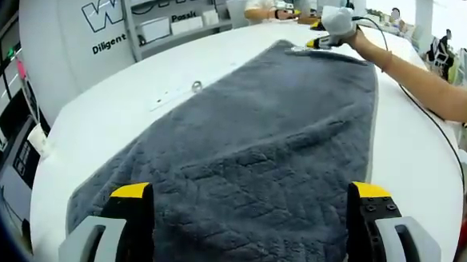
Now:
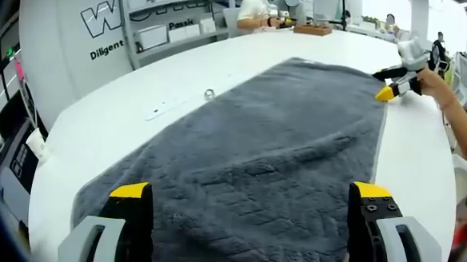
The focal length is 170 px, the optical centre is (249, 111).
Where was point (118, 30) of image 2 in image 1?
[120, 24]
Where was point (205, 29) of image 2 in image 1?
[208, 21]
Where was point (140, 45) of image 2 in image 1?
[142, 38]
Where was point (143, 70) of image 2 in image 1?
[143, 63]
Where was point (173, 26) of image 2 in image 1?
[176, 19]
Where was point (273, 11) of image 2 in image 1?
[280, 3]
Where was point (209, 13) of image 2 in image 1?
[212, 5]
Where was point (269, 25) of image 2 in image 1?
[277, 17]
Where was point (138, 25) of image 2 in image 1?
[140, 18]
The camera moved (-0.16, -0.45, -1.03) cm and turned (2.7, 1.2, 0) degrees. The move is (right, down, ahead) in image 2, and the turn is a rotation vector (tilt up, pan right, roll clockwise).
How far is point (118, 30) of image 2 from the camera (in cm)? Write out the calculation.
Same point in image 1: (120, 24)
Lens distortion: too large to triangulate
Depth: about 163.3 cm
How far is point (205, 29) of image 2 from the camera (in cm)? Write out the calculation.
Same point in image 1: (208, 21)
Lens distortion: too large to triangulate
Depth: about 232.0 cm
